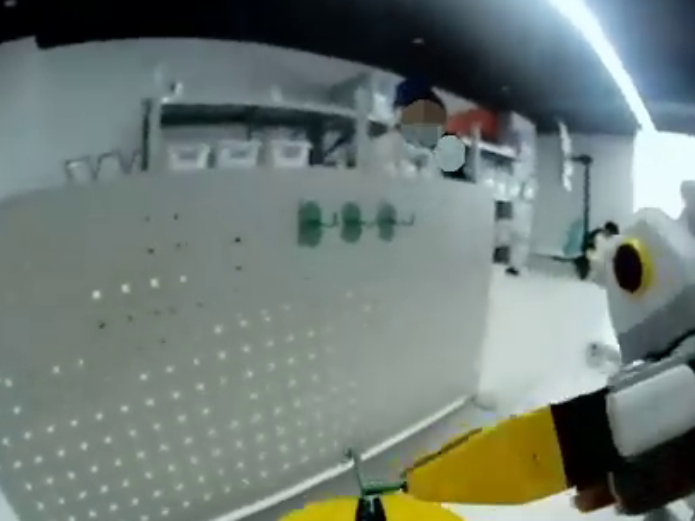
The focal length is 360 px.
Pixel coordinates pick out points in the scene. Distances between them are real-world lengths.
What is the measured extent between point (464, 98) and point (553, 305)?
12.114 ft

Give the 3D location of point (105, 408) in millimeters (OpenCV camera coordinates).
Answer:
(-212, 116, 244)

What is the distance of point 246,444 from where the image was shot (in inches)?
13.15

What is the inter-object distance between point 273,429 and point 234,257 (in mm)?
188

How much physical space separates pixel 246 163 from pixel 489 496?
2.337 meters

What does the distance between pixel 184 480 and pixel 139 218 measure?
0.835 feet

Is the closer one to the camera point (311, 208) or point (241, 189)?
point (241, 189)

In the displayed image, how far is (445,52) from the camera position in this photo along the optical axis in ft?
10.206

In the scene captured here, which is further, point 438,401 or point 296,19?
point 296,19

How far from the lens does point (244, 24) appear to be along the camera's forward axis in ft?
8.086

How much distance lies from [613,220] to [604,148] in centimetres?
108.3

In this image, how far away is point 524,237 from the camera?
172.57 inches

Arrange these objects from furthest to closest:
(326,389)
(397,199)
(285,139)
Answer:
(285,139)
(397,199)
(326,389)

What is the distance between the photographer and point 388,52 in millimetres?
3141

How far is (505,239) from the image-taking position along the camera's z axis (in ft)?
13.429

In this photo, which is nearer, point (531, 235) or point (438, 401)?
point (438, 401)

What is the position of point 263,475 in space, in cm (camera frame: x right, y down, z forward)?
(-9.8, 23.7, 34.9)

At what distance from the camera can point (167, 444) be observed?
28.0 cm

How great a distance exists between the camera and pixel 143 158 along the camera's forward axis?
2.293m

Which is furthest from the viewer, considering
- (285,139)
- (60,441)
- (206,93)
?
(285,139)

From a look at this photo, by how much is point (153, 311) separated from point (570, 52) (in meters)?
4.075

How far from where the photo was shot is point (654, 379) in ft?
0.236

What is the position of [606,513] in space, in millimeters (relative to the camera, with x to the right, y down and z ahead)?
(317, 290, 276)
